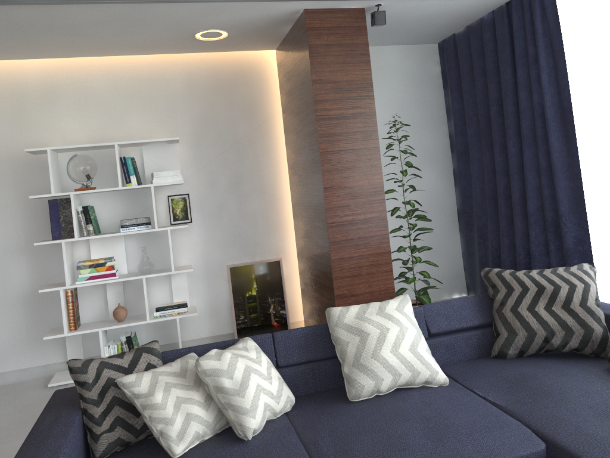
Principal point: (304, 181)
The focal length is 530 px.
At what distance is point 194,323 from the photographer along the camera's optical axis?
456 centimetres

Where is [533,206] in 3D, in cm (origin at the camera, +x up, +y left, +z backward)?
(-19, -173, -399)

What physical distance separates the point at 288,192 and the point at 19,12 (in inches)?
99.2

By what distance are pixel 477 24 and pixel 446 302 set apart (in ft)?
8.61

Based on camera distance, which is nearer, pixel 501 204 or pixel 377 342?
pixel 377 342

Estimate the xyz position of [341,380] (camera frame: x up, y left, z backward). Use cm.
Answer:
(-99, -18, -262)

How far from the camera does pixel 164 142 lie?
4403 mm

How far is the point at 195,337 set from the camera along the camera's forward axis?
4.56 metres

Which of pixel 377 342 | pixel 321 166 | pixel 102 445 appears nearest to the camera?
pixel 102 445

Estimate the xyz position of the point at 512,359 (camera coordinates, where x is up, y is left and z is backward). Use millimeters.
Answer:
(-909, -1065, -2700)

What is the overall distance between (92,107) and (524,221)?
3650mm

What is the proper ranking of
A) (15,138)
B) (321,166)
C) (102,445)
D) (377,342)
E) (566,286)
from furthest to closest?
(15,138)
(321,166)
(566,286)
(377,342)
(102,445)

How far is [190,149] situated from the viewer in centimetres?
461

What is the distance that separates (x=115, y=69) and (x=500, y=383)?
374 cm

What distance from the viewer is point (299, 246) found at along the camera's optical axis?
4.54 m

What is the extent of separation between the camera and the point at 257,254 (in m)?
4.72

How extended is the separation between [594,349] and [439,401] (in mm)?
907

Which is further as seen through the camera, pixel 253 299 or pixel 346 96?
pixel 253 299

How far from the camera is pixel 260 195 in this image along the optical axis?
474 centimetres

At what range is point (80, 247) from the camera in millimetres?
4354

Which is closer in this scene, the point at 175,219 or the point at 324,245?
the point at 324,245

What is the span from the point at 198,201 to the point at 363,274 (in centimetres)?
168

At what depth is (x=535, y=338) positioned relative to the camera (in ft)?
8.70
